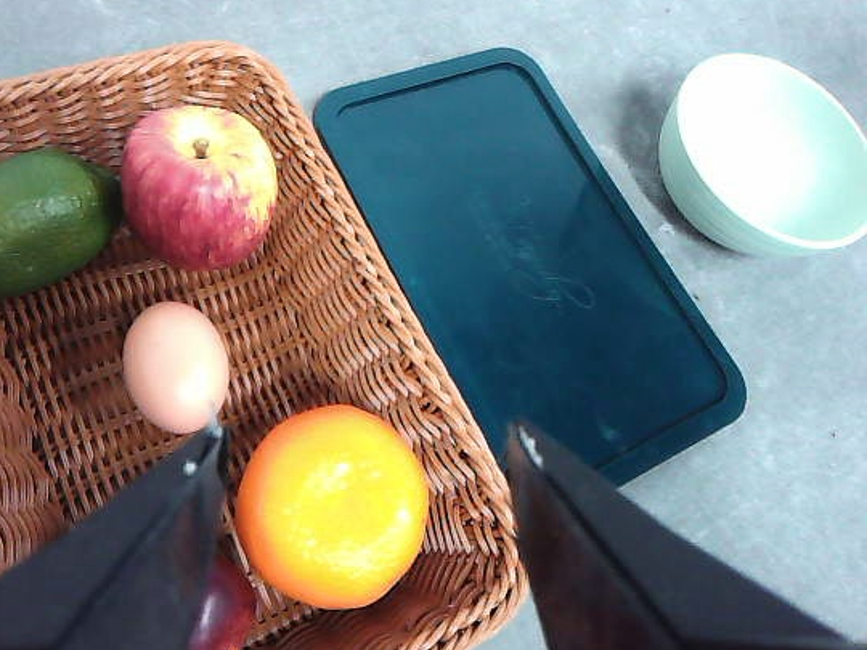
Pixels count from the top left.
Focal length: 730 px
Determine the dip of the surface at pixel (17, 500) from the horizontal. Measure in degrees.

67 degrees

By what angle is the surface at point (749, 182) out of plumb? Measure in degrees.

88 degrees

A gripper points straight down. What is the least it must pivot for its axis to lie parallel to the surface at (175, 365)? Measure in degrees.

86 degrees

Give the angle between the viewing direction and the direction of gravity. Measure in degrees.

28 degrees

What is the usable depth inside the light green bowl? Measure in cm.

4.1 cm

